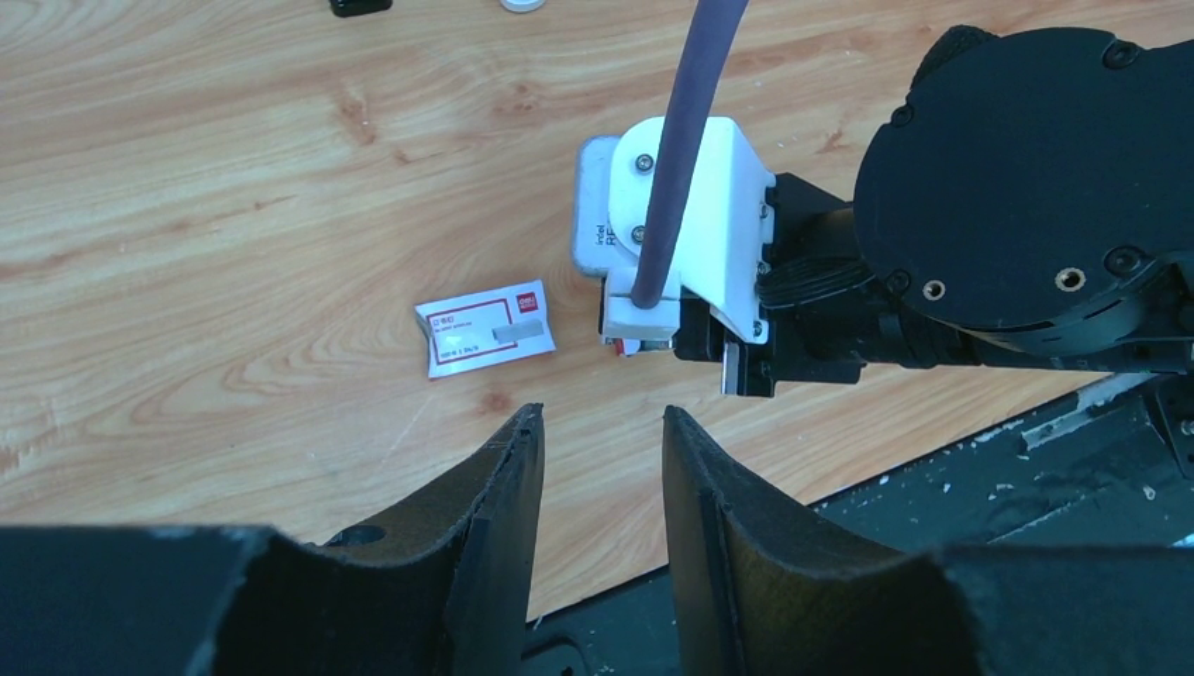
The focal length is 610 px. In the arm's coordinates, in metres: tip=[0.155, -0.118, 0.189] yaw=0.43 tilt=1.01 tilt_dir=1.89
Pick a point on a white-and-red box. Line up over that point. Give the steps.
White-and-red box: pixel (486, 330)
Where the gripper would land: (541, 412)
Error right in the picture: about -0.030 m
Error up in the picture: about 0.041 m
Picture right, in the arm's axes = (cos(yaw), sin(yaw)) = (cos(0.43), sin(0.43)) = (0.909, 0.417)
Picture up, in the arm's axes = (-sin(yaw), cos(yaw)) = (-0.417, 0.909)
Move = error right * picture right + error up * picture up = -0.030 * (0.909, 0.417) + 0.041 * (-0.417, 0.909) = (-0.044, 0.025) m
New position = tip + move = (0.155, -0.118) + (-0.044, 0.025) = (0.111, -0.093) m
Distance to move = sqrt((-0.044)^2 + 0.025^2) = 0.051 m
Lined up before the move (within 0.02 m)? 0.051 >= 0.02, so no
